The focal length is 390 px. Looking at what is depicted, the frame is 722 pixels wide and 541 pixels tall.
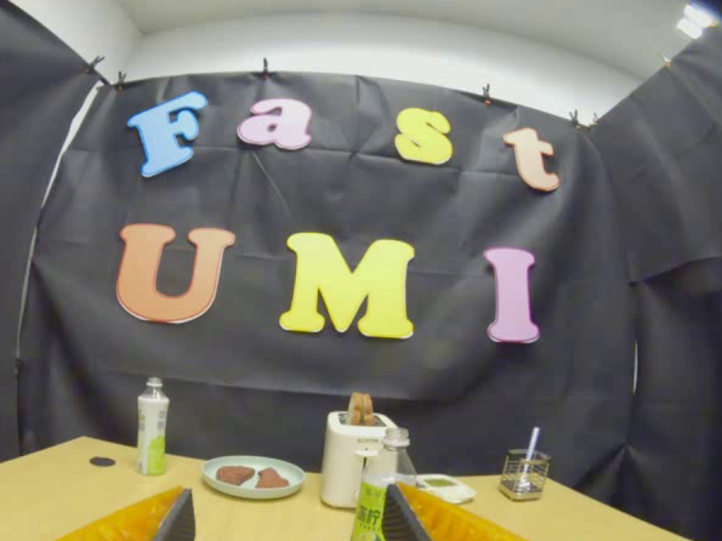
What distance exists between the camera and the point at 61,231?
0.836 m

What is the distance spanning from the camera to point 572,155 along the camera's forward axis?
122.8 cm

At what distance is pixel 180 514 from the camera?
9.8 centimetres

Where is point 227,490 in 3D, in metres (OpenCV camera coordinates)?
(-0.213, 0.417, 0.524)

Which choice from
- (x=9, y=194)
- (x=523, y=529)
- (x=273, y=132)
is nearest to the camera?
(x=523, y=529)

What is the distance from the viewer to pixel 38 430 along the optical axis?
2.170 ft

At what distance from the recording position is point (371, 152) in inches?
45.30

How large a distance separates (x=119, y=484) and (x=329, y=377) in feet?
1.855

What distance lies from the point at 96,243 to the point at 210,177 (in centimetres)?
39.0

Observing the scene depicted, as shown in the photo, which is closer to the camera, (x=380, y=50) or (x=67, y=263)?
(x=67, y=263)

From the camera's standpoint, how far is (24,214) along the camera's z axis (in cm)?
74.6

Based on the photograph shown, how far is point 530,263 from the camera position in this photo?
42.53 inches

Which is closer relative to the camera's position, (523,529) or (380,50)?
(523,529)

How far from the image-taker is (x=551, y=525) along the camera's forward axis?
461 millimetres

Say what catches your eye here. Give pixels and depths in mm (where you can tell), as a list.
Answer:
- pale plate [251,477]: 637 mm
- white toaster [346,459]: 575 mm
- green label [368,524]: 332 mm
- clear glass cup [523,477]

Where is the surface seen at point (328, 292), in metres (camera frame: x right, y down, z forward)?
(-0.084, 0.066, 1.004)

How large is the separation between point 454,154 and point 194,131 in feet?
2.669

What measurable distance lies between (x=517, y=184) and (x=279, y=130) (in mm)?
761
